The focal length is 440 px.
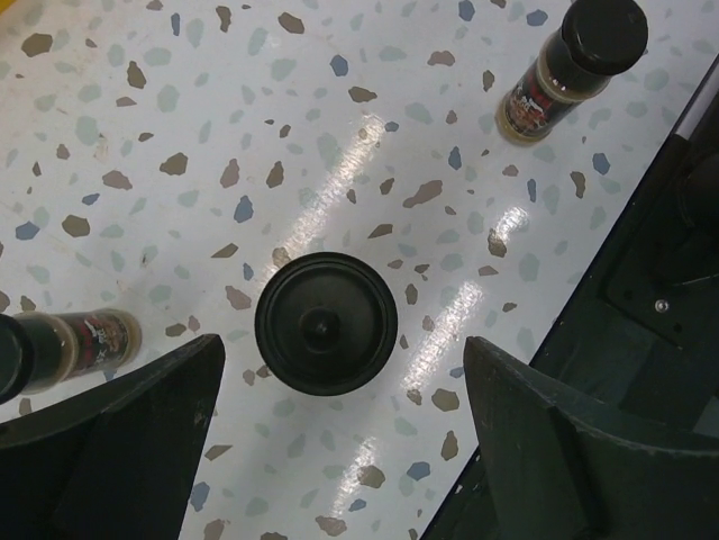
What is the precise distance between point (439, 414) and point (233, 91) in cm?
26.2

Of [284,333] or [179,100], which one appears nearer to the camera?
[284,333]

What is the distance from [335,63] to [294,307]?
20.3 centimetres

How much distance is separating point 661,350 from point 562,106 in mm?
180

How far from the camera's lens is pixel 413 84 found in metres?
0.306

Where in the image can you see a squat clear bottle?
(326, 325)

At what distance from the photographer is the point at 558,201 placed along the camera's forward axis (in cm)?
30.5

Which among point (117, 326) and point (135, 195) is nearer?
point (117, 326)

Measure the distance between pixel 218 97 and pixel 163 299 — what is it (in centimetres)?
14.4

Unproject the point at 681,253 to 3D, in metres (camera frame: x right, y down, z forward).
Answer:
(0.213, -0.013, 0.293)

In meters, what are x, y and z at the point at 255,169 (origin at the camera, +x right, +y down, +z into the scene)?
(-0.076, -0.071, 0.299)

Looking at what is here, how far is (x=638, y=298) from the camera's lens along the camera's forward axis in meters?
0.295

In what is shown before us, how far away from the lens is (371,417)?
29.1 cm

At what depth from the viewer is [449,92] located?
0.307 metres

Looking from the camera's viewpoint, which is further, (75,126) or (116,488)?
(75,126)

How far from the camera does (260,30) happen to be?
30.5cm

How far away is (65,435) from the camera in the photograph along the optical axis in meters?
0.071

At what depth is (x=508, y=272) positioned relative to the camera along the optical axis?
0.301 m
